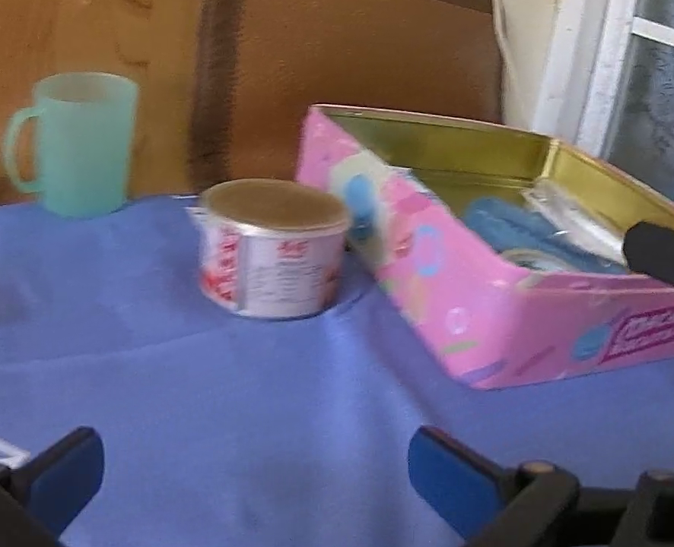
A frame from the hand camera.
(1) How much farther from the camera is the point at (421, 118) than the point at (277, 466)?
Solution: around 0.322 m
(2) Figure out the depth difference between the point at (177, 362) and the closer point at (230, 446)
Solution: around 0.039 m
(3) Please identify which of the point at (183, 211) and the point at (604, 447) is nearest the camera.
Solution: the point at (604, 447)
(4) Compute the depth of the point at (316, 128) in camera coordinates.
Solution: around 0.445 m
